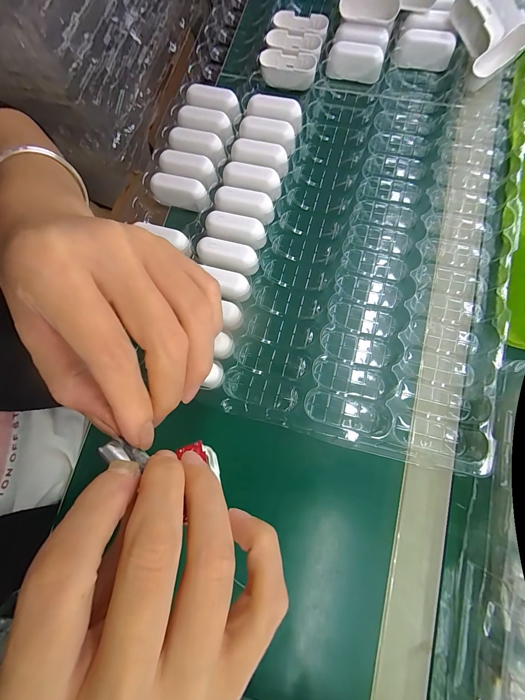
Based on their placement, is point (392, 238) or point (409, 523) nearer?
point (409, 523)

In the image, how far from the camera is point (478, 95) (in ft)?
1.078

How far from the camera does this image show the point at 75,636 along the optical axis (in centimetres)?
7.9

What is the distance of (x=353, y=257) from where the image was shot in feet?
0.991

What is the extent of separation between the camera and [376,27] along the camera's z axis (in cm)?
32.2

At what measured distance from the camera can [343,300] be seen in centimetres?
29.4

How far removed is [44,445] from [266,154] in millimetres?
353

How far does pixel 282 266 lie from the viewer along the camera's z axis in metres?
0.306

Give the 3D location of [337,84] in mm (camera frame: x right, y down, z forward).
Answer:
(90, -322, 349)

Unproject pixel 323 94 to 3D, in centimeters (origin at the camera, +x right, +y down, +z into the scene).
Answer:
(7.2, -30.2, 34.1)

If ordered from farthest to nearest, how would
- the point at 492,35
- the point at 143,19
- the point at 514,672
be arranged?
the point at 143,19 → the point at 492,35 → the point at 514,672

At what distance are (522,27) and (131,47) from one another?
750 millimetres

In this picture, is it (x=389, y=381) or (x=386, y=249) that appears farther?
(x=386, y=249)

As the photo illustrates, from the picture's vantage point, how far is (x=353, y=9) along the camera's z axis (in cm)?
31.9

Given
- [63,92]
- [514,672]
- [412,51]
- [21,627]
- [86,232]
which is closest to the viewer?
[21,627]

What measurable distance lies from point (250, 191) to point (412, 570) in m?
0.384

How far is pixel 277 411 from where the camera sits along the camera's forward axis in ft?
0.892

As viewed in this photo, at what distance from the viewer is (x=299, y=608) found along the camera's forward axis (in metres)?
0.241

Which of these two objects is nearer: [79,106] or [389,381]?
[389,381]

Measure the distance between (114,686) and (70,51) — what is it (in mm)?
805

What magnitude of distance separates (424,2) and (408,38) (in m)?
0.033

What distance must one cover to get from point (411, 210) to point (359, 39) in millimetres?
213

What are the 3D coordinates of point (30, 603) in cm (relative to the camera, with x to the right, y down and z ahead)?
(-6.1, 6.6, 7.5)
